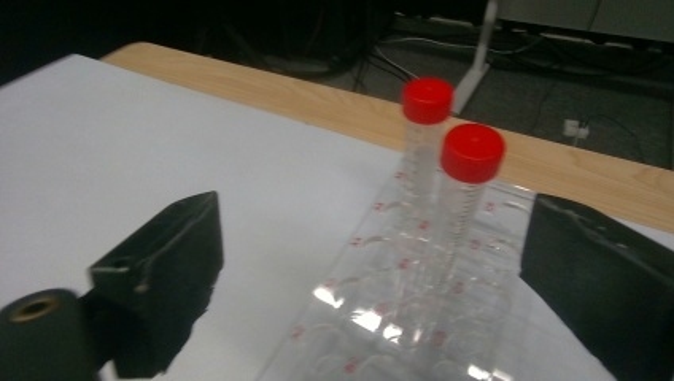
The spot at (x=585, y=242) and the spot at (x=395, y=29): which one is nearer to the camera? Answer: the spot at (x=585, y=242)
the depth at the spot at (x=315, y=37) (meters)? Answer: 1.466 m
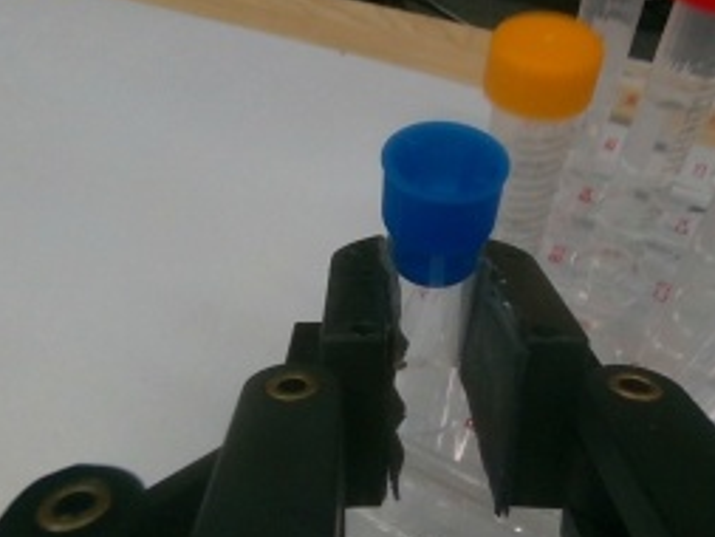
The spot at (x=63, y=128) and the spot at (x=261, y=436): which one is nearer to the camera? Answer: the spot at (x=261, y=436)
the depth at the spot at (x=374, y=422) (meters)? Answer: 0.077 m
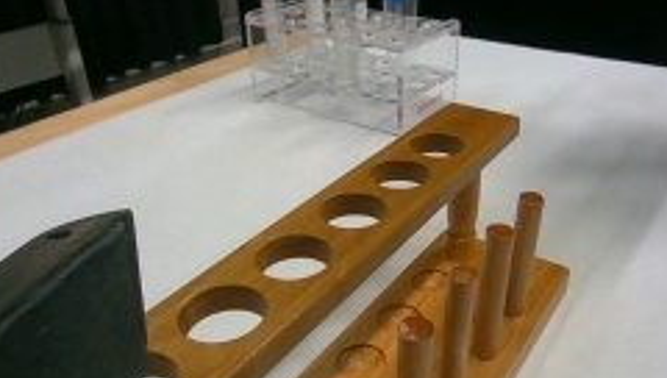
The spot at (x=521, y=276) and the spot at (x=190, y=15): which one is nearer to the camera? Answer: the spot at (x=521, y=276)
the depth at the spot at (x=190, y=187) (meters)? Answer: 0.402 m
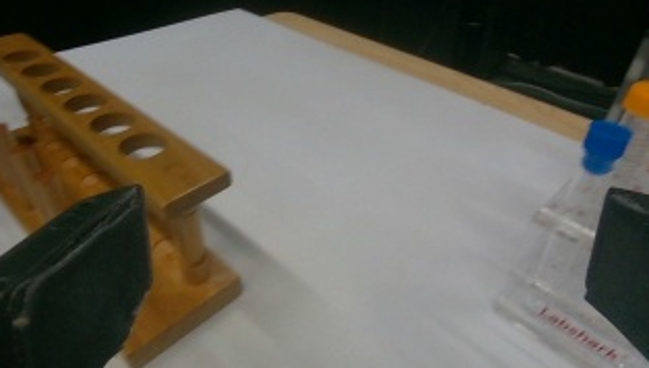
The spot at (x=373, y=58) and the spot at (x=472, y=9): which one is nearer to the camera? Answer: the spot at (x=373, y=58)
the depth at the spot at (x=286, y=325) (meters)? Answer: 0.240 m
